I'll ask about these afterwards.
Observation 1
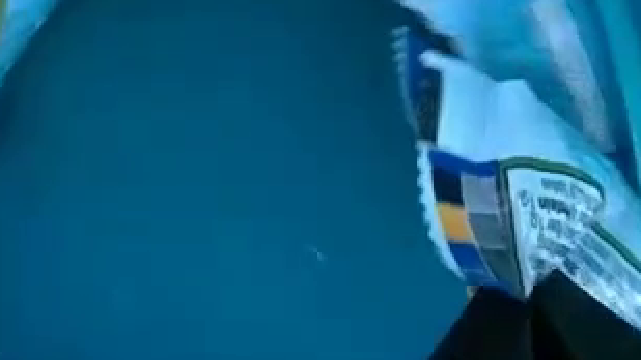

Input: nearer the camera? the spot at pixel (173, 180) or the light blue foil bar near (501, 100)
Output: The light blue foil bar near (501, 100)
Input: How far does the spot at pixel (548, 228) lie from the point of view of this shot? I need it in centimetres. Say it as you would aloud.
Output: Ten centimetres
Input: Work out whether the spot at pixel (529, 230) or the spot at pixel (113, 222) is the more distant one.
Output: The spot at pixel (113, 222)
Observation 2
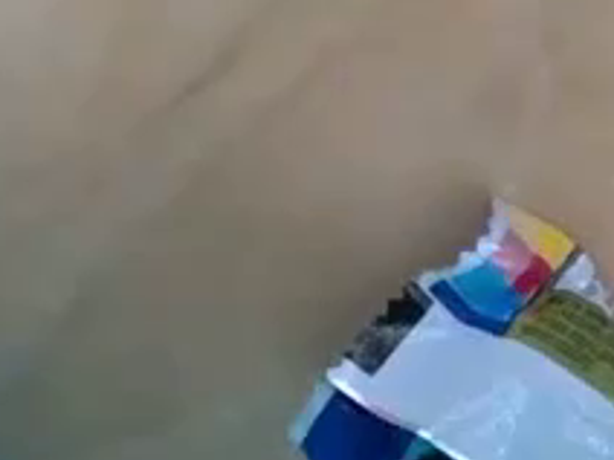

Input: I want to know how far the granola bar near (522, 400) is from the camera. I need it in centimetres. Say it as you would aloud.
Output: Ten centimetres
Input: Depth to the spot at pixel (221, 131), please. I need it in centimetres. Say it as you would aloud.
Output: Ten centimetres
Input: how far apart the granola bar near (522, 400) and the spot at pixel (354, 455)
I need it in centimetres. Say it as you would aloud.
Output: Two centimetres
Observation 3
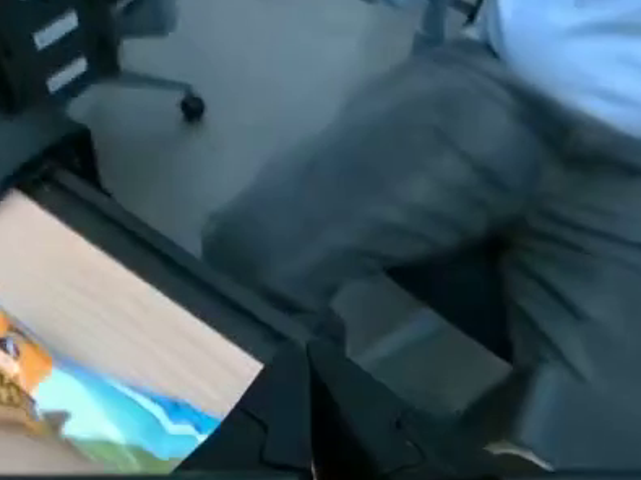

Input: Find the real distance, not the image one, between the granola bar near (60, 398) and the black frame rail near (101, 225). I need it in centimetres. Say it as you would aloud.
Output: Eight centimetres
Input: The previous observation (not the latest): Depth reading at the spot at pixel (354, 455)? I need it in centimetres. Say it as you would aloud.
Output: Ten centimetres
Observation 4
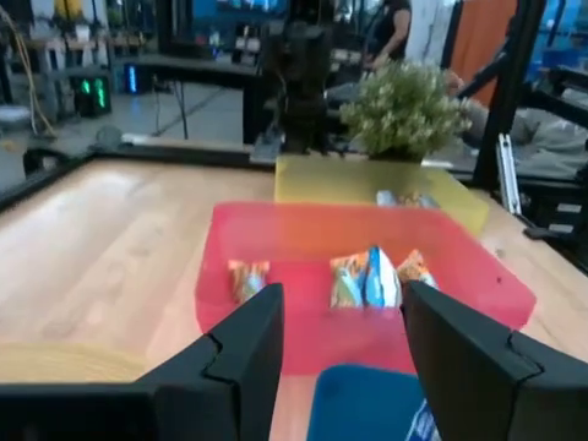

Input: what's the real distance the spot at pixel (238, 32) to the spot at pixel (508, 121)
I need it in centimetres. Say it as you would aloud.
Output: Forty-nine centimetres
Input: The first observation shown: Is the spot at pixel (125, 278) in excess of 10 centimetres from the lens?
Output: Yes
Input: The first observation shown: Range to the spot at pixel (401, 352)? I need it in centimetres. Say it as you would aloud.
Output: Eighteen centimetres
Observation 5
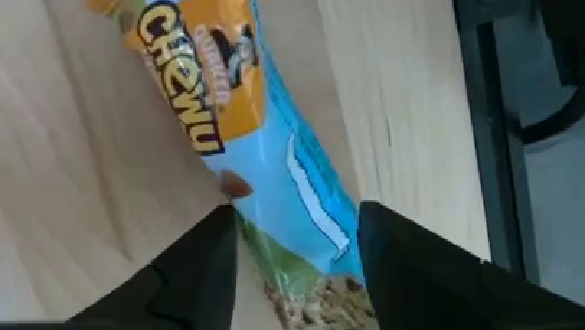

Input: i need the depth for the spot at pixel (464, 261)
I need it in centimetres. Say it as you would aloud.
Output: Eight centimetres
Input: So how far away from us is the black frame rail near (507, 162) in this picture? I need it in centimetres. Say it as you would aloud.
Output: Sixteen centimetres
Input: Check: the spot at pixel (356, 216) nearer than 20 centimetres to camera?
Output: Yes
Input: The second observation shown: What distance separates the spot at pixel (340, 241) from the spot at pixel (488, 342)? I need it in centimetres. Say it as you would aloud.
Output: Two centimetres
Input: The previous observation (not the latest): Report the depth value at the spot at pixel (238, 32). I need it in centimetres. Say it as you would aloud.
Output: Fifty-six centimetres
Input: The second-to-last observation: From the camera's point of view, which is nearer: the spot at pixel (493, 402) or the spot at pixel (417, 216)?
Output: The spot at pixel (493, 402)
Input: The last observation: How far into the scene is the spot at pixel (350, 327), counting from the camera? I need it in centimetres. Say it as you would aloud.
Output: Twelve centimetres
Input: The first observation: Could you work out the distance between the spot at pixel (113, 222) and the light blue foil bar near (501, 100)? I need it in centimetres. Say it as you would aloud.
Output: Nine centimetres
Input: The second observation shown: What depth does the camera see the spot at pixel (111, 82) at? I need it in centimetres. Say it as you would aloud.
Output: Ten centimetres
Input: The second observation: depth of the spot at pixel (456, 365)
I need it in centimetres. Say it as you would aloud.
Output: Ten centimetres
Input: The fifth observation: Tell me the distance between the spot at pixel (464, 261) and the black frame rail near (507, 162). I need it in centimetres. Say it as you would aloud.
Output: Ten centimetres
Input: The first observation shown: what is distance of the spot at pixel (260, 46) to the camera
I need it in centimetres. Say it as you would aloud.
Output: Thirteen centimetres
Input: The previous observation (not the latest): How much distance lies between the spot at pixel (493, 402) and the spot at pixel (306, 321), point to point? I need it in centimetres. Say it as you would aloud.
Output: Twenty-one centimetres
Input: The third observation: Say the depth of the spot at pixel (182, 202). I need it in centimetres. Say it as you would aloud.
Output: Ninety-nine centimetres
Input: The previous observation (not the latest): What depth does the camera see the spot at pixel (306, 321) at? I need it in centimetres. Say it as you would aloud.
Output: Twenty-six centimetres
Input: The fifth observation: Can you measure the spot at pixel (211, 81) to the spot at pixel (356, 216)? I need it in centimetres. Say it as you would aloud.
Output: Five centimetres
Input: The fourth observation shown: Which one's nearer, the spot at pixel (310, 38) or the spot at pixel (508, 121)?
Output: The spot at pixel (310, 38)
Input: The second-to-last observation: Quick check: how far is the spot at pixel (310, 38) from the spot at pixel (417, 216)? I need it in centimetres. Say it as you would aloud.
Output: Twenty-six centimetres
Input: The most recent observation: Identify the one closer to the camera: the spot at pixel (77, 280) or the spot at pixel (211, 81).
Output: The spot at pixel (211, 81)
